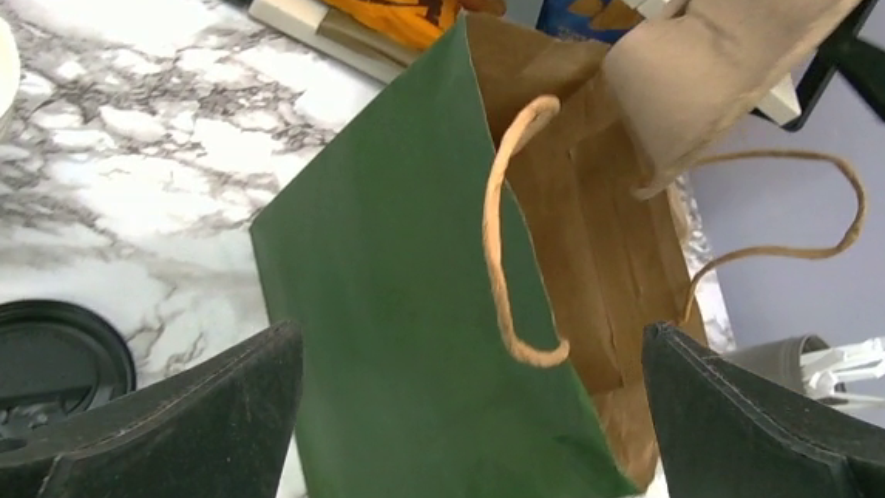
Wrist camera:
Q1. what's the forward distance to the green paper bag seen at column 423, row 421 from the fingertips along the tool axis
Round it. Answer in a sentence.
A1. The fingertips would draw level with the green paper bag seen at column 423, row 421 after a forward move of 5 cm.

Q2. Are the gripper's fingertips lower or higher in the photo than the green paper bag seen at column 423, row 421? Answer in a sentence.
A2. In the photo, the gripper's fingertips appear higher than the green paper bag seen at column 423, row 421.

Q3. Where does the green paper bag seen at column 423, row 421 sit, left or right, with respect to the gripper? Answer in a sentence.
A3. From the hand's current position, the green paper bag seen at column 423, row 421 is to the left.

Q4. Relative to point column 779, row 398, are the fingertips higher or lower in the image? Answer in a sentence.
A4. In the image, the fingertips appear higher than point column 779, row 398.

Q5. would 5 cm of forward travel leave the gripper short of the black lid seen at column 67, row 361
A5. yes

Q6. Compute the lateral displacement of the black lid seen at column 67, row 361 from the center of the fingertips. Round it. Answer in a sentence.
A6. The horizontal offset in the image from the tool tip to the black lid seen at column 67, row 361 is 23 cm left.

